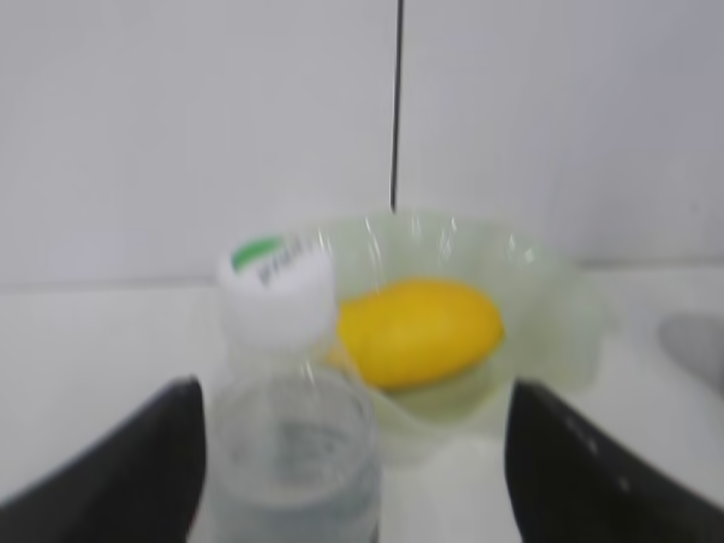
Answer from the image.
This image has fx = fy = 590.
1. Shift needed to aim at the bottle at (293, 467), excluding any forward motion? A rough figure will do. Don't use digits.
two centimetres left / four centimetres down
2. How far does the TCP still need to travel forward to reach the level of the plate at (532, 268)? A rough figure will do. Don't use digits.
twenty-seven centimetres
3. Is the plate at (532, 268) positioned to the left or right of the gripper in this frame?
right
